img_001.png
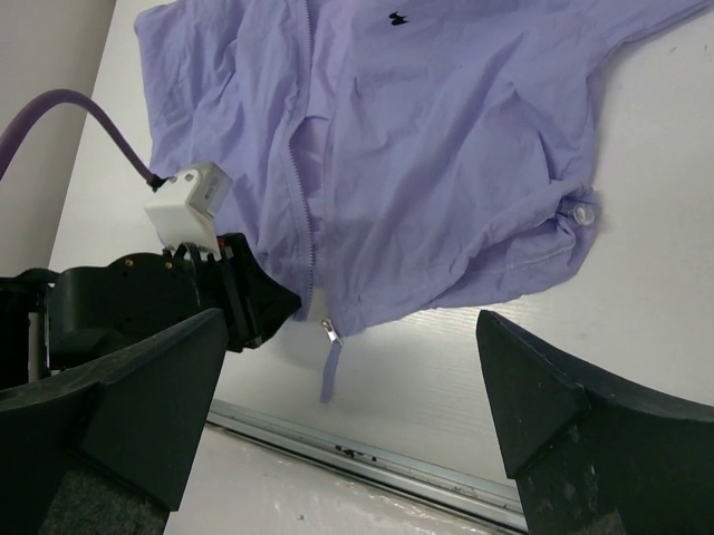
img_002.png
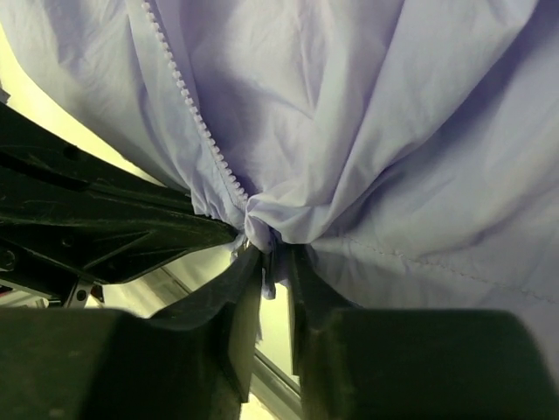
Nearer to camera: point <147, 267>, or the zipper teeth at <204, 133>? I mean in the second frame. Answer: The zipper teeth at <204, 133>
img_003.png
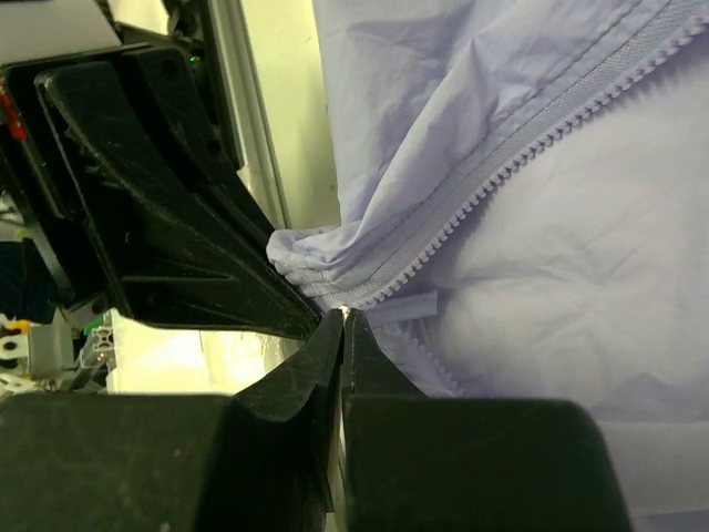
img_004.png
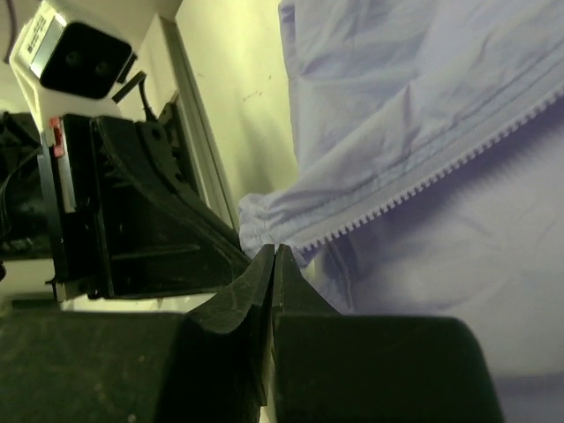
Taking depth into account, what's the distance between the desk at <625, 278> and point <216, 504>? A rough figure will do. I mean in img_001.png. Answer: Roughly 17 inches
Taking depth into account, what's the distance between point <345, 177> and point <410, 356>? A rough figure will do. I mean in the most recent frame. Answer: Roughly 5 inches
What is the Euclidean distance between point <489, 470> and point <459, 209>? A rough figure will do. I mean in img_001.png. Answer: Roughly 8 inches
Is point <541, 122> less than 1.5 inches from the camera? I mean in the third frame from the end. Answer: No
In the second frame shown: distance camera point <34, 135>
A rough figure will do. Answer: Roughly 6 inches
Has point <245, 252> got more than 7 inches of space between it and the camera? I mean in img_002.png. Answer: No
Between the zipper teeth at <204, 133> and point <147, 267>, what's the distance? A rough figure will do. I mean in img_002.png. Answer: Roughly 3 inches
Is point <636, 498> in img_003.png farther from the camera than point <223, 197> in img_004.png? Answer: No
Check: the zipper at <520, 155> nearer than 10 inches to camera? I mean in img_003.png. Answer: Yes
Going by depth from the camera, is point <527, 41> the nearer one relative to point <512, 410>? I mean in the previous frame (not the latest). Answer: No
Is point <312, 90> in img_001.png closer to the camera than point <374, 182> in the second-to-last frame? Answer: No
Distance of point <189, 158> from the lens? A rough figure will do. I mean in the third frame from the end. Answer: Roughly 6 inches
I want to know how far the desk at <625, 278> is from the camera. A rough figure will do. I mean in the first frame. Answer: Roughly 12 inches
